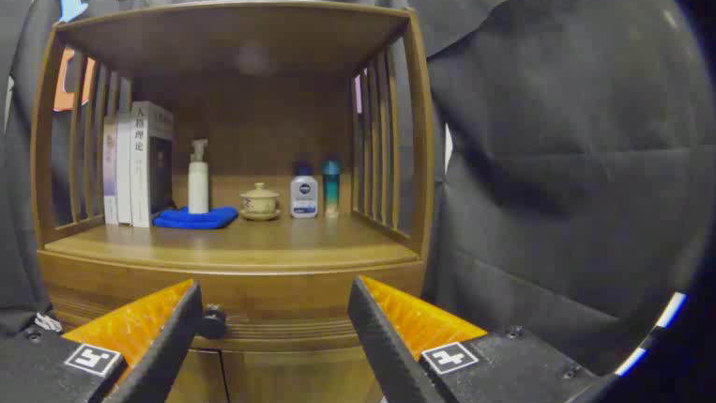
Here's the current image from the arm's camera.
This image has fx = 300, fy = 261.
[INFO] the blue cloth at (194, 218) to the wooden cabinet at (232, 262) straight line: 20 centimeters
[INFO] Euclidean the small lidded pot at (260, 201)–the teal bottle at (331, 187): 17 centimeters
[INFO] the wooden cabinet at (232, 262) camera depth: 34 centimeters
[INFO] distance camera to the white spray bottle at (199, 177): 56 centimeters
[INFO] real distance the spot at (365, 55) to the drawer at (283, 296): 48 centimeters
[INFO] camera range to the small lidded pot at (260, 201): 58 centimeters
